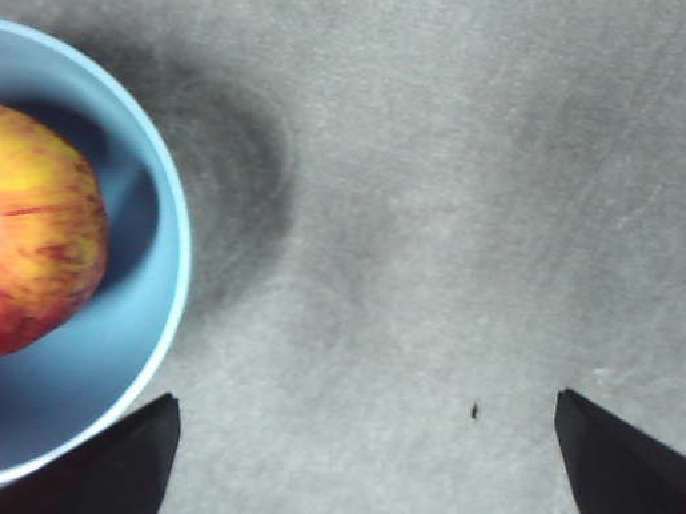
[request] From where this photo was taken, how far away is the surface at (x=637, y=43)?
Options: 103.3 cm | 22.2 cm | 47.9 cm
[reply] 22.2 cm
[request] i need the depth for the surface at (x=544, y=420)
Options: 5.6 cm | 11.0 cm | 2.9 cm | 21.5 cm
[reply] 21.5 cm
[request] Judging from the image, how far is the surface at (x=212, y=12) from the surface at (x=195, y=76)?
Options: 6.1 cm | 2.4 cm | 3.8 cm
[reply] 2.4 cm
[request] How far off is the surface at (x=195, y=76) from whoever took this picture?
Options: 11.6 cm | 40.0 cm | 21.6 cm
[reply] 21.6 cm
